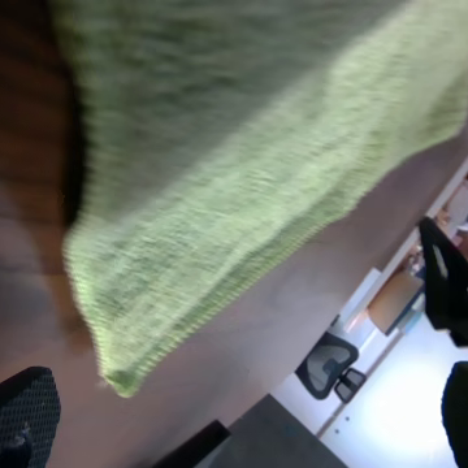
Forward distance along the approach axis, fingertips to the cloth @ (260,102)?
0.053 meters
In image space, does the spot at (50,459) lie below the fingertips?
yes
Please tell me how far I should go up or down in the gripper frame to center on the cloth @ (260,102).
up 0.053 meters
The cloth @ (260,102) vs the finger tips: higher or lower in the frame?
higher
